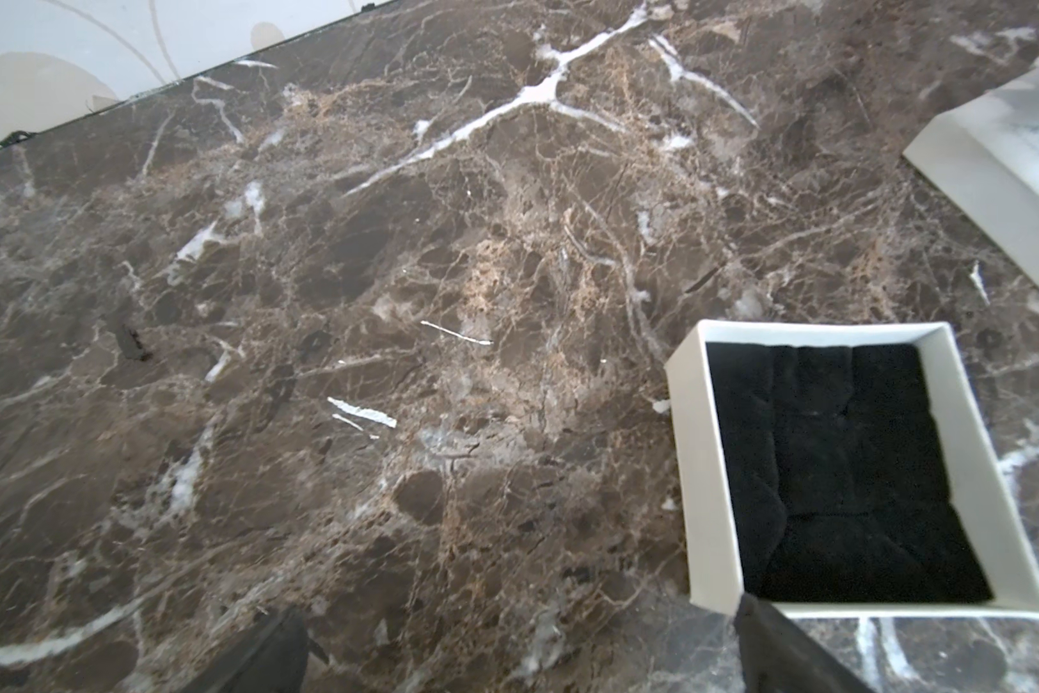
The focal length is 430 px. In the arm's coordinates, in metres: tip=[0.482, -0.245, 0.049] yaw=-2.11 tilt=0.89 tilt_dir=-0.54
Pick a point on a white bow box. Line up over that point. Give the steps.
White bow box: pixel (1031, 155)
Going straight down, the gripper lands at: (521, 614)
Offset right in the picture ~ 0.190 m
Offset up in the picture ~ 0.144 m
Picture right, in the arm's axes = (cos(yaw), sin(yaw)) = (cos(-2.11), sin(-2.11)) = (-0.513, -0.858)
Picture up, in the arm's axes = (-sin(yaw), cos(yaw)) = (0.858, -0.513)
Move = offset right * picture right + offset up * picture up = 0.190 * (-0.513, -0.858) + 0.144 * (0.858, -0.513) = (0.026, -0.237) m
New position = tip + move = (0.482, -0.245) + (0.026, -0.237) = (0.508, -0.482) m
Length of the move = sqrt(0.026**2 + (-0.237)**2) = 0.238 m
Lined up before moving (within 0.02 m)? 0.238 >= 0.02, so no
